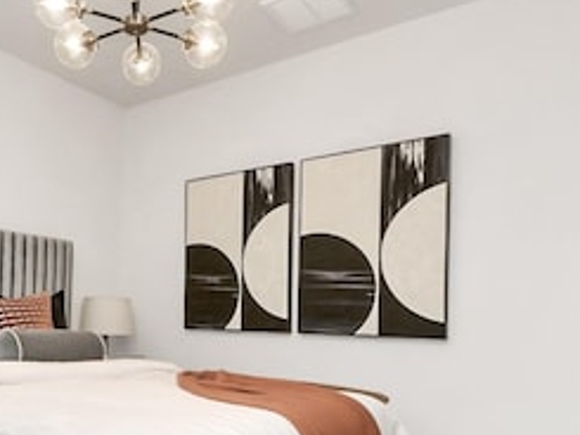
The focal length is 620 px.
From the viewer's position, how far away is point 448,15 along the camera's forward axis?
3.45m

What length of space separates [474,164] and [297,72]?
1.13 m

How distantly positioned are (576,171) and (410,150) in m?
0.69

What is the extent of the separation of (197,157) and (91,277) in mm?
1059

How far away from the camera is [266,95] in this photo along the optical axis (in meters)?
3.86

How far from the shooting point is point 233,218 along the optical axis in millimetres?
3780

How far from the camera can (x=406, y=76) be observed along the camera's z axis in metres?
3.48

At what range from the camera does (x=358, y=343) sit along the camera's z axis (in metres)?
3.37

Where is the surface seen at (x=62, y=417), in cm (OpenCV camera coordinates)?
(-57, 50, 144)

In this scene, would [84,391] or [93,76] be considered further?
[93,76]

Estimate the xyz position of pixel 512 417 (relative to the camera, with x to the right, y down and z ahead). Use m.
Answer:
(0.95, 0.92, 3.03)

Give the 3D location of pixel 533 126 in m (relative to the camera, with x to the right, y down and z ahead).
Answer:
(1.01, -0.37, 3.20)

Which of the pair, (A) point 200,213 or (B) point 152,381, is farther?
(A) point 200,213

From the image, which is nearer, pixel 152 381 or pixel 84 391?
pixel 84 391

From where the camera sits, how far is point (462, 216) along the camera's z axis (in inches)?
128

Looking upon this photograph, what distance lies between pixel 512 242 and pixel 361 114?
999 millimetres

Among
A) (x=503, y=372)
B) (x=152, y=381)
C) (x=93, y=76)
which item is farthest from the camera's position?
(x=93, y=76)

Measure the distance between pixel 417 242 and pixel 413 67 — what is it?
89 cm

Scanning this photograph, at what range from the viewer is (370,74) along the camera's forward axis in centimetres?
357

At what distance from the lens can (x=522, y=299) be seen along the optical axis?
3.09 meters

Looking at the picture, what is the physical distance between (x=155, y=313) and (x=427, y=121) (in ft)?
6.43

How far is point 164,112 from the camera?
4.21 metres

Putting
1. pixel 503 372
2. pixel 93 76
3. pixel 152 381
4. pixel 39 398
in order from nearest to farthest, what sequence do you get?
pixel 39 398 < pixel 152 381 < pixel 503 372 < pixel 93 76
